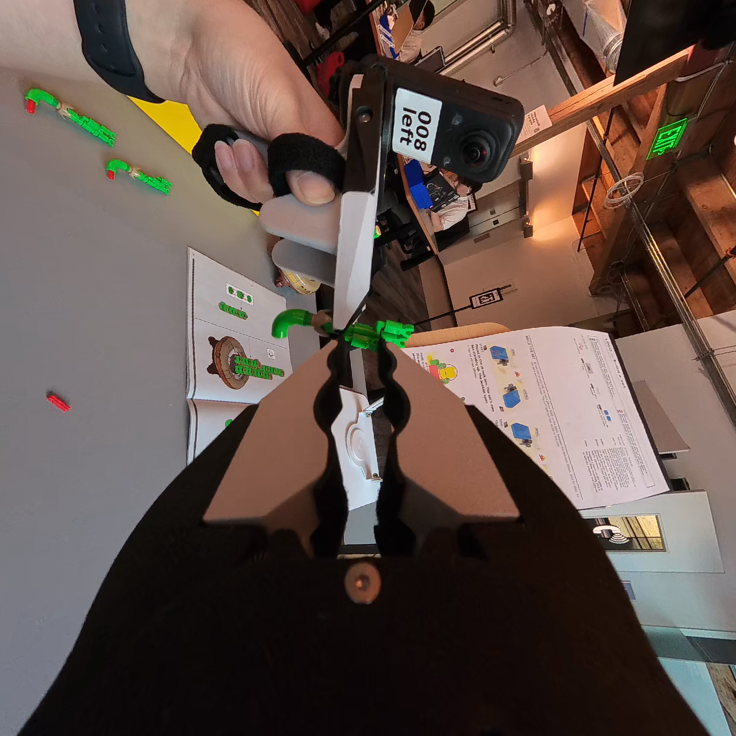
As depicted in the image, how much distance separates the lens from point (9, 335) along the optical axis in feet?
0.75

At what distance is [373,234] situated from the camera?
14.8 cm

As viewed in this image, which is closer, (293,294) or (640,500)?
(293,294)

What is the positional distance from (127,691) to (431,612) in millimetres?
41

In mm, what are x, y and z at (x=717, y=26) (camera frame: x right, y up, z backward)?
(2449, 2393, -2165)

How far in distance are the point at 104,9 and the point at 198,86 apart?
0.150 ft

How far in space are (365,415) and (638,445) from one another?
475 mm

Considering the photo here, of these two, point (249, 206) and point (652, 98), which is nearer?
point (249, 206)

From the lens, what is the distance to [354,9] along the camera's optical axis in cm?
334.9

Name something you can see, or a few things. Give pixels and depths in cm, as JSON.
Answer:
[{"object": "printed sheet", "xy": [538, 406], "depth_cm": 48.7}, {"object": "green hook", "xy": [287, 321], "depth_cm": 15.6}]

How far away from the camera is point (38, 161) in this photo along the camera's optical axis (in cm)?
27.3

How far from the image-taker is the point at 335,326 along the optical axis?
0.15 m

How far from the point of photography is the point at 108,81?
0.18 metres

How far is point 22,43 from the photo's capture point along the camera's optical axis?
6.39 inches

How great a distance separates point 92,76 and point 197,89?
0.07 m

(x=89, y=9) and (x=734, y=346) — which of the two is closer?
(x=89, y=9)

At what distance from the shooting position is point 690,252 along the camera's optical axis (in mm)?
4041

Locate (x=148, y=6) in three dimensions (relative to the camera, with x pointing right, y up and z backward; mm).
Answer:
(-110, 180, -154)
